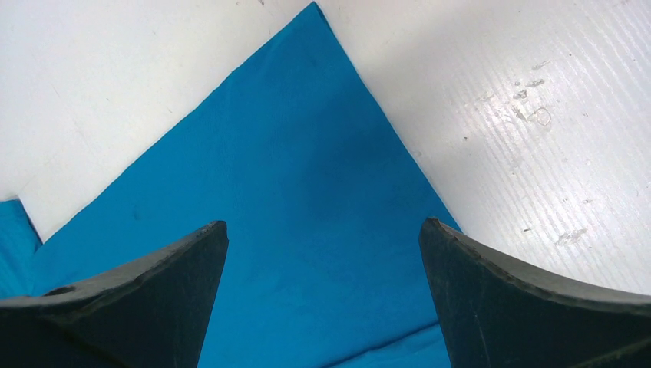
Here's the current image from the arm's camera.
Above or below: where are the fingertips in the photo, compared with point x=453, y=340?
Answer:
In the photo, the fingertips are above point x=453, y=340.
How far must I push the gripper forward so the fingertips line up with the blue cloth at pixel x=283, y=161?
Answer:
Still 3.7 in.
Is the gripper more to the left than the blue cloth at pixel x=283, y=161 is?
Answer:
Nope
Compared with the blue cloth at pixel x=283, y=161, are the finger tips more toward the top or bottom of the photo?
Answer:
The finger tips are nearer the bottom of the photo than the blue cloth at pixel x=283, y=161.
